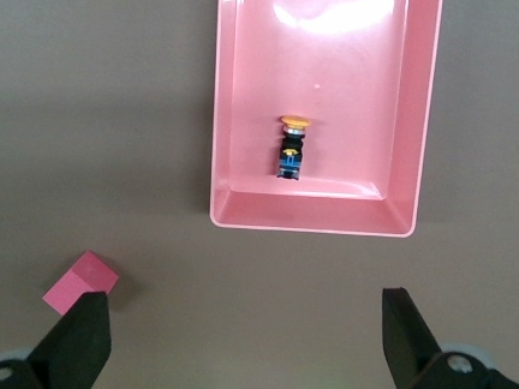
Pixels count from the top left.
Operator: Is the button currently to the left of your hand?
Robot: No.
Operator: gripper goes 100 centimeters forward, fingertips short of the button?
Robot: No.
